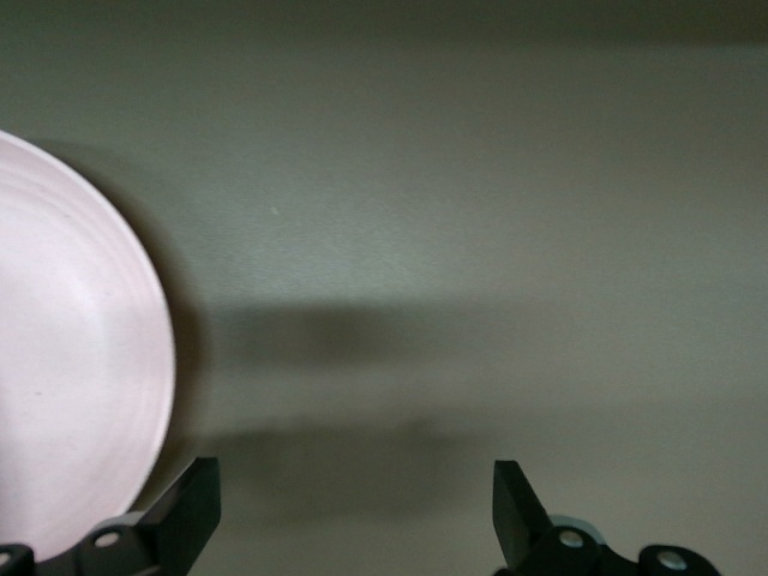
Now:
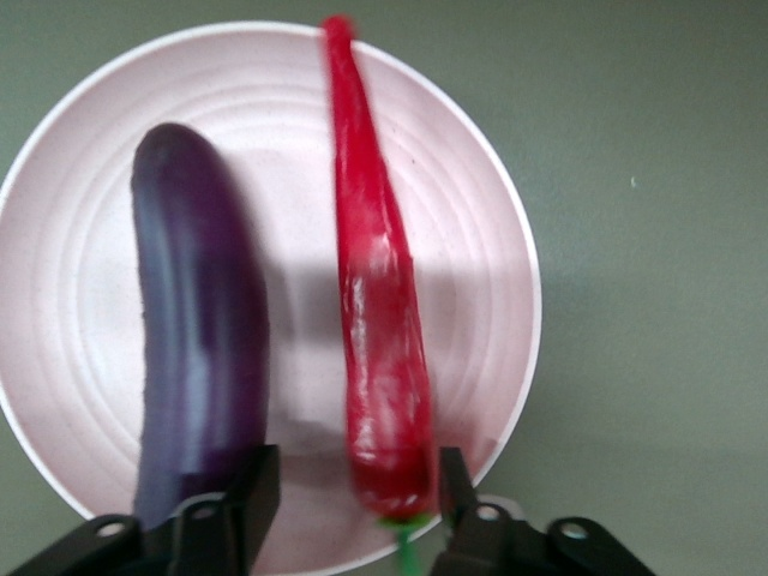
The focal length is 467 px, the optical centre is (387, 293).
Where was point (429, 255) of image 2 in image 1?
[97, 295]
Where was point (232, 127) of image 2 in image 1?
out of view
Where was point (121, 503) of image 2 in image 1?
out of view
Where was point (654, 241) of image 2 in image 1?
[302, 258]
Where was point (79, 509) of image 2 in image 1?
out of view
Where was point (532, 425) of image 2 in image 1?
[219, 432]
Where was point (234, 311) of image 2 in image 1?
out of view
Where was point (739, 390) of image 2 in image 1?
[392, 374]
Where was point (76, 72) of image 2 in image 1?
out of view
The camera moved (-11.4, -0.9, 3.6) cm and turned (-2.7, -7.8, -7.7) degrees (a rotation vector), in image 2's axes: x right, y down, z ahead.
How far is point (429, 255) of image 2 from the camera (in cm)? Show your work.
Match in image 1: (97, 295)
Lens distortion: small
Corrected for the turn = (97, 295) rotated by (2.7, 7.8, 7.7) degrees = (181, 241)
Disparity in x = 181 - 429 = -248 px
Pixels from centre = 181 - 387 = -206 px
Depth = (focal length * move right - pixels from centre * move ahead) / disparity = (467 * (-11.4) - (-206) * 3.6) / (-248) = (-5323.8 - (-741.6)) / (-248) = -4582.2 / (-248) = 18.5 cm
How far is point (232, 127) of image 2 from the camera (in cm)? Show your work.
Match in image 1: out of view, so can't triangulate
Depth: about 18.0 cm
